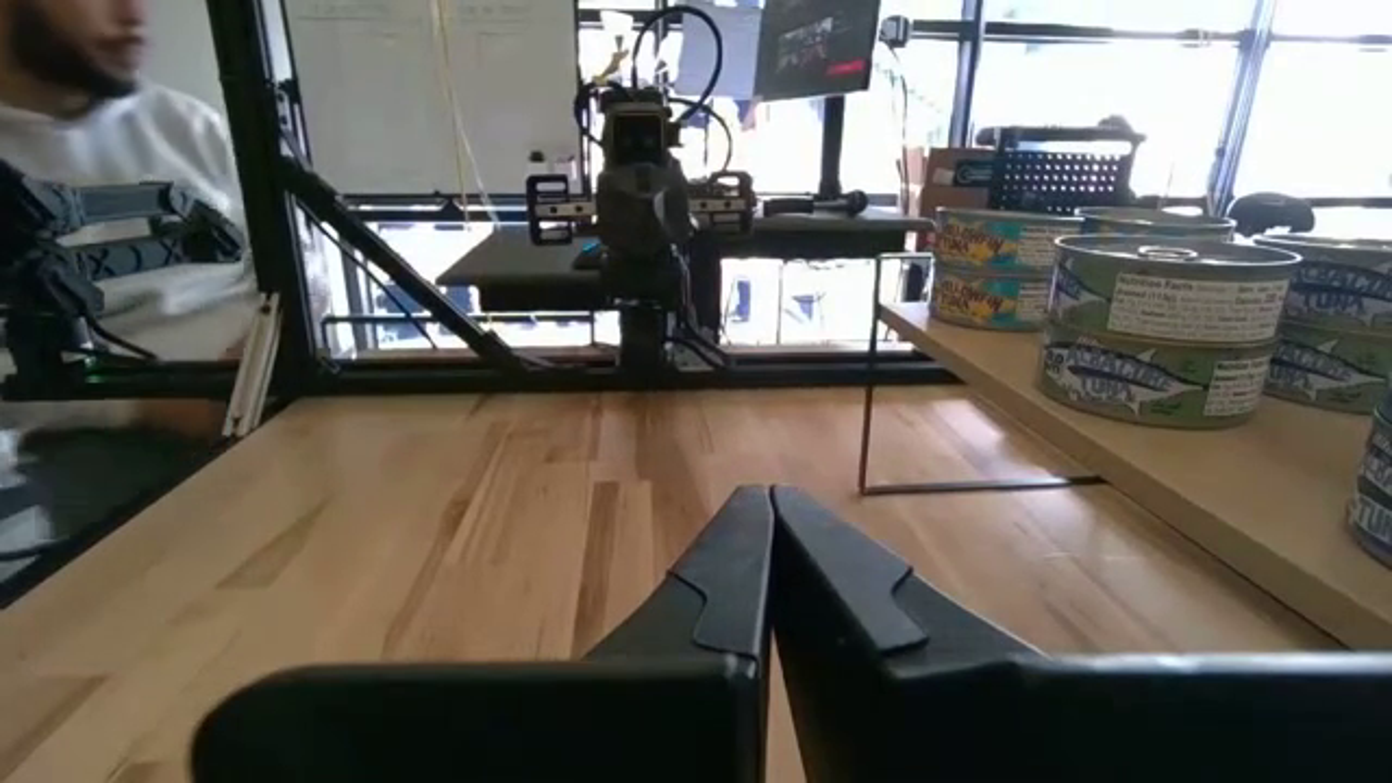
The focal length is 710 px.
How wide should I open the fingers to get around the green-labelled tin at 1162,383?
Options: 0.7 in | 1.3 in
1.3 in
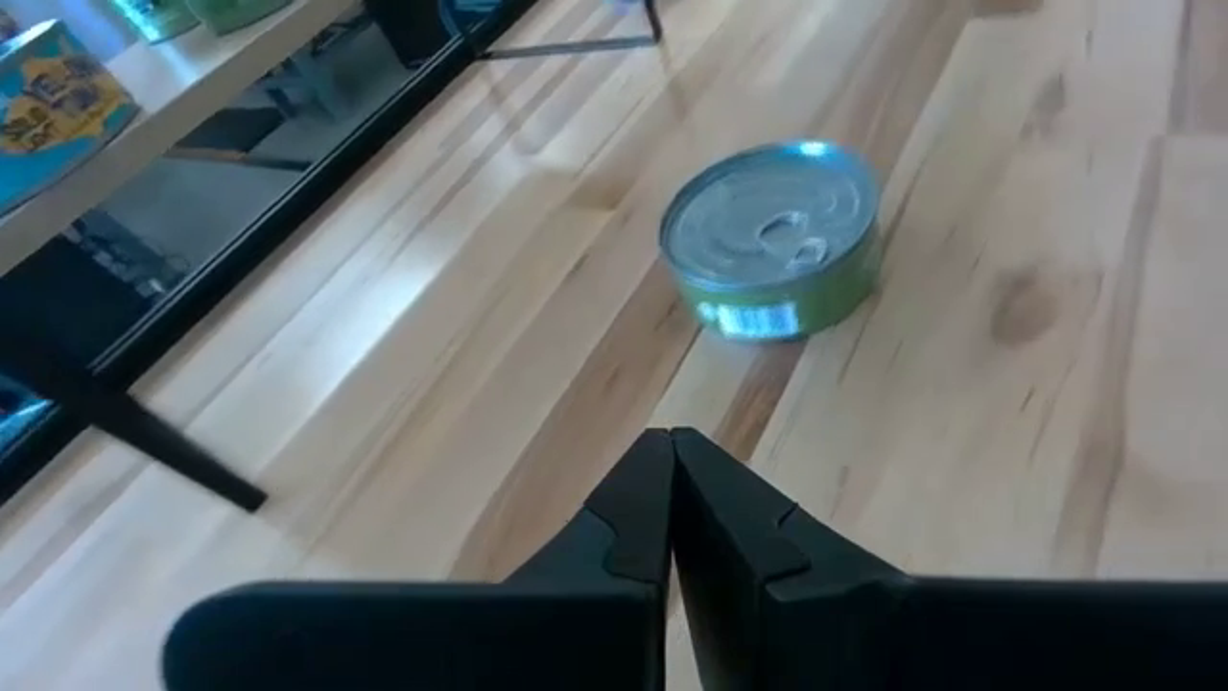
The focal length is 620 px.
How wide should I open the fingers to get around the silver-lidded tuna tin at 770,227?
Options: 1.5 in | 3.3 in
3.3 in
